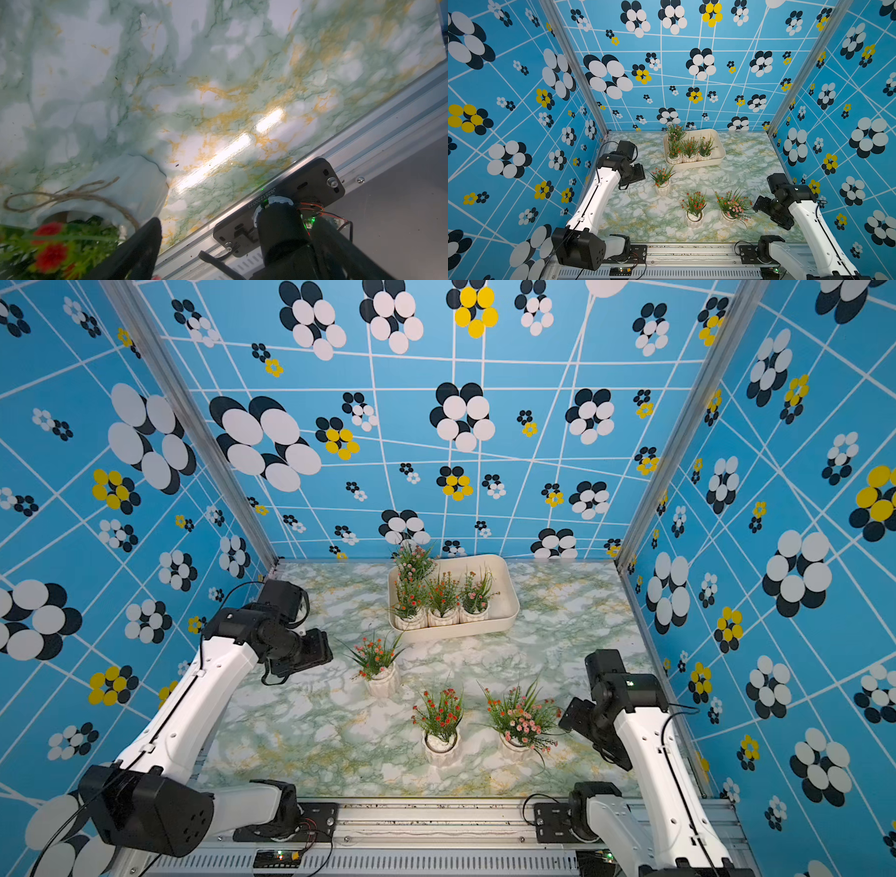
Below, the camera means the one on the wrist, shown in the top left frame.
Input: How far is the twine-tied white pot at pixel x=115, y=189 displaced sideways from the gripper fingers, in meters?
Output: left: 0.112 m
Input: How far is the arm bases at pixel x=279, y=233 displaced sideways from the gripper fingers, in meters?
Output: right: 0.055 m
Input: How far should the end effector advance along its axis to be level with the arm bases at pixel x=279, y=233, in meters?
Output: 0.058 m
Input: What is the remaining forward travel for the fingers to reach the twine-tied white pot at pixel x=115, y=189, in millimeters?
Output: 49 mm
